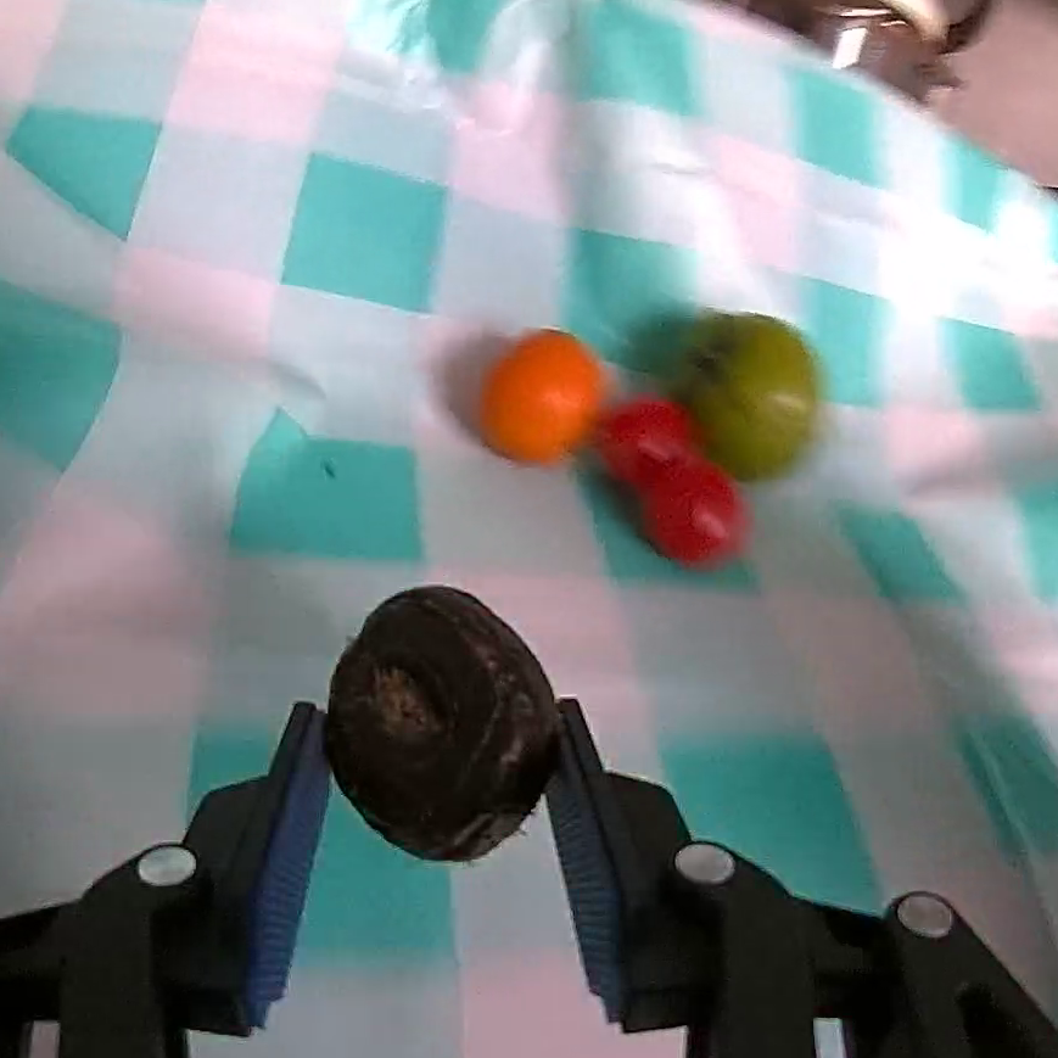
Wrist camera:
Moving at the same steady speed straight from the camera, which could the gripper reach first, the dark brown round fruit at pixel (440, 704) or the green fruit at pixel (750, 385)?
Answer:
the dark brown round fruit
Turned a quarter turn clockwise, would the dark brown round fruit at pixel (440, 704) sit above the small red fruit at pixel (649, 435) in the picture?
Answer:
yes
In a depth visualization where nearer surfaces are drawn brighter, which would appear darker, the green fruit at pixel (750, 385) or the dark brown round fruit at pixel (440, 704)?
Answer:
the green fruit
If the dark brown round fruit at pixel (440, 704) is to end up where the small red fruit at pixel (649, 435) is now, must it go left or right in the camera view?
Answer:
right
